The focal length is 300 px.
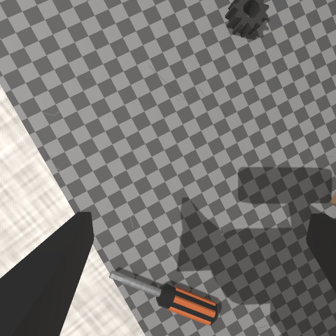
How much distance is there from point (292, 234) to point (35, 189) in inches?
8.58

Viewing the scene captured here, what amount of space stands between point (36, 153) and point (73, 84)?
0.195 ft

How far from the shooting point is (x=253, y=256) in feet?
0.845

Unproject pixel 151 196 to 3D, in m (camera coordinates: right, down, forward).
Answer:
(-0.013, 0.023, 0.241)

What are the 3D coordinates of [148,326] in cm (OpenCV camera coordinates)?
(-1.6, 13.1, 24.7)

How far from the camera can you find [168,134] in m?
0.240

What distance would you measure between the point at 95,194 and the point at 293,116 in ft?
0.585

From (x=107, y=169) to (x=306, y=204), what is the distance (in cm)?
17.5

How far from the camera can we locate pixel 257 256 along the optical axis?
258mm

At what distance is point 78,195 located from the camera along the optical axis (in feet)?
0.760

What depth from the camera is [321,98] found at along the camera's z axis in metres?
0.259

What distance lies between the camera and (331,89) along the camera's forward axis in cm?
26.0

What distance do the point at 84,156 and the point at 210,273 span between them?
0.466 ft

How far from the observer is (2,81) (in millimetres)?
219

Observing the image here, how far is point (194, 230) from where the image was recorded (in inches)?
9.76

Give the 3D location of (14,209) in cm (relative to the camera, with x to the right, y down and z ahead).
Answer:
(-11.5, 3.1, 22.6)

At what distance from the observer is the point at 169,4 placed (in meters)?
0.234

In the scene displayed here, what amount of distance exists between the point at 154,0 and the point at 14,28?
0.105m
